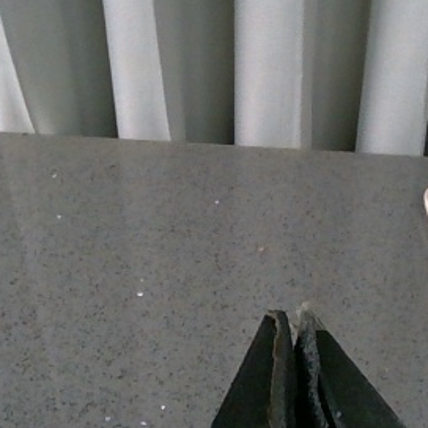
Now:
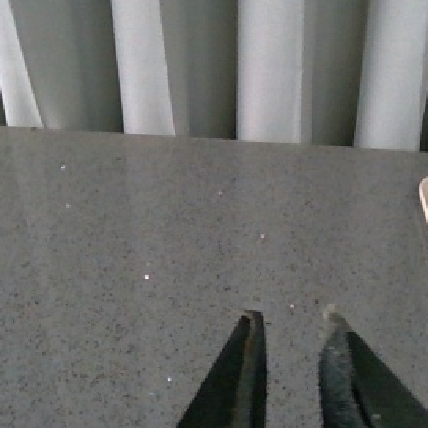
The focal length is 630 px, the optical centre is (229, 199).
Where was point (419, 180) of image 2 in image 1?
[424, 187]
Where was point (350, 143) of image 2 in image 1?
[351, 149]
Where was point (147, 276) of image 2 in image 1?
[140, 293]
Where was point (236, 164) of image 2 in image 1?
[234, 171]
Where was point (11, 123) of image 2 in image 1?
[1, 128]
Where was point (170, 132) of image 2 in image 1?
[166, 138]
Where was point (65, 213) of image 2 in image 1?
[55, 225]
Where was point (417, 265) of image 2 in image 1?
[423, 279]
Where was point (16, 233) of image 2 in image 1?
[4, 247]
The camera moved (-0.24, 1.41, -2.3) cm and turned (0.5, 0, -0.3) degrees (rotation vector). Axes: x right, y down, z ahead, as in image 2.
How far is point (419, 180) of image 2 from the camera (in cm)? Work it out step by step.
Match in image 1: (424, 187)
Lens distortion: small
With the camera's turn undone = (424, 187) rotated by (-0.5, 0, 0.3) degrees = (424, 194)
Shift in y = 194 − 180 = 14 px
Pixels from centre = 194 − 199 = -5 px
Depth = (focal length × move down − pixels from centre × move ahead) / shift = (630 × 1.41 − (-5) × (-2.3)) / 14 = (888.3 − 11.5) / 14 = 876.8 / 14 = 62.6 cm
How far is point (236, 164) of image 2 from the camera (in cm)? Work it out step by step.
Match in image 1: (234, 171)
Lens distortion: small
With the camera's turn undone = (234, 171) rotated by (-0.5, 0, 0.3) degrees = (234, 177)
Shift in y = 177 − 164 = 13 px
Pixels from centre = 177 − 199 = -22 px
Depth = (focal length × move down − pixels from centre × move ahead) / shift = (630 × 1.41 − (-22) × (-2.3)) / 13 = (888.3 − 50.6) / 13 = 837.7 / 13 = 64.4 cm
